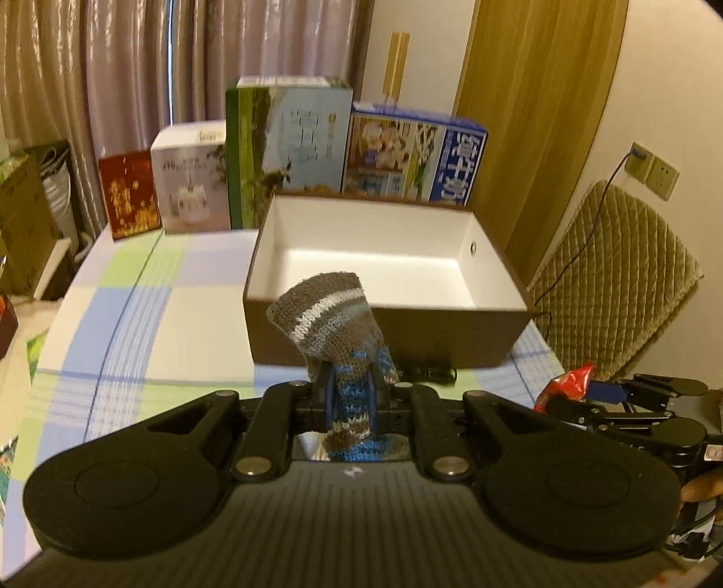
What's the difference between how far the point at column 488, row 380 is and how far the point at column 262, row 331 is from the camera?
Looks like 2.8 inches.

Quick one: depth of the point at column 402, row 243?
I'd say 23.2 inches.

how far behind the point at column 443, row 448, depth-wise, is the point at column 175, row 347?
Something like 13.4 inches.

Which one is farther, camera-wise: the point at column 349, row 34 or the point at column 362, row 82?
The point at column 362, row 82 lies farther out.

